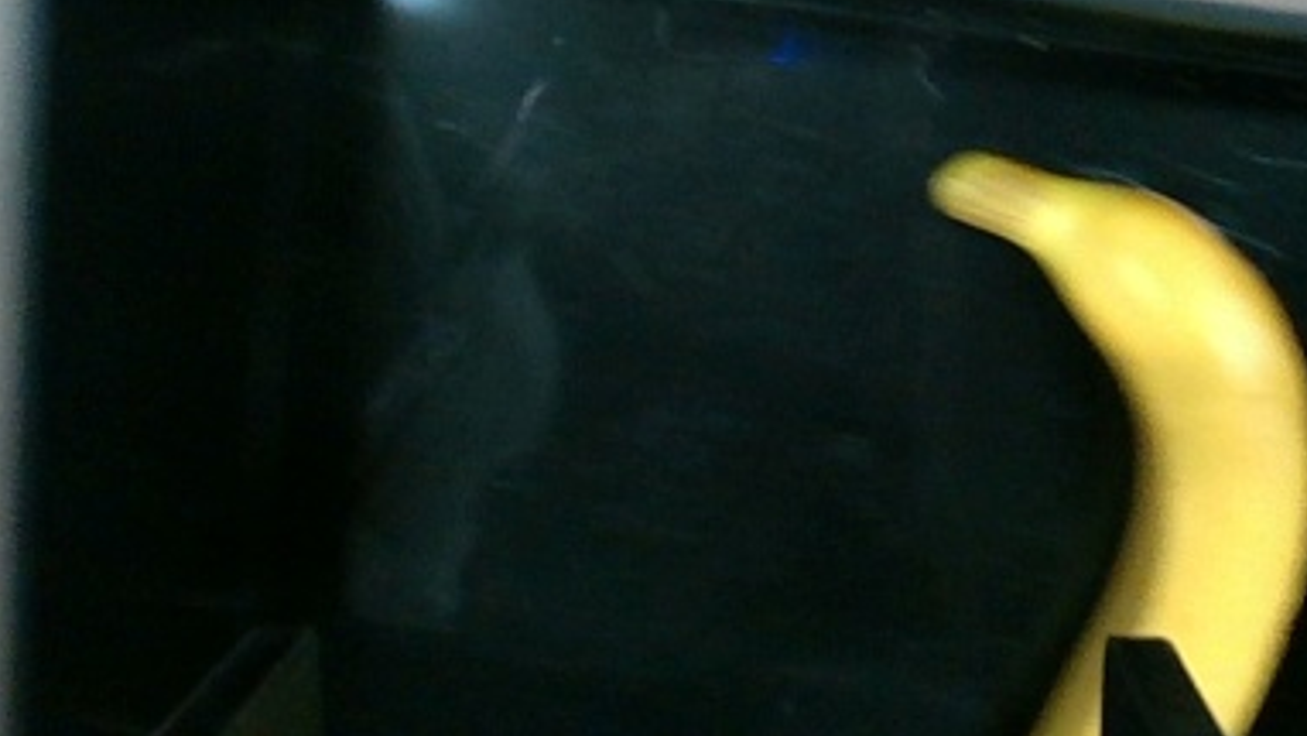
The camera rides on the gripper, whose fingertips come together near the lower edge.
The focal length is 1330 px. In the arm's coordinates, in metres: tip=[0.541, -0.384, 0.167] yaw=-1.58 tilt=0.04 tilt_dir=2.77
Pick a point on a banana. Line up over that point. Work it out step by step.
Banana: pixel (1188, 326)
Spot straight below the gripper: (764, 369)
Offset right in the image: about 0.096 m
Offset up in the image: about 0.017 m
Image right, in the arm's axes = (cos(yaw), sin(yaw)) = (cos(-1.58), sin(-1.58)) = (-0.009, -1.000)
Image up, in the arm's axes = (-sin(yaw), cos(yaw)) = (1.000, -0.009)
Move = offset right * image right + offset up * image up = 0.096 * (-0.009, -1.000) + 0.017 * (1.000, -0.009) = (0.016, -0.096) m
Target = tip + move = (0.541, -0.384) + (0.016, -0.096) = (0.557, -0.480) m
Distance to move = sqrt(0.016^2 + (-0.096)^2) = 0.097 m
Lined up to begin with (within 0.02 m)? 0.097 >= 0.02, so no
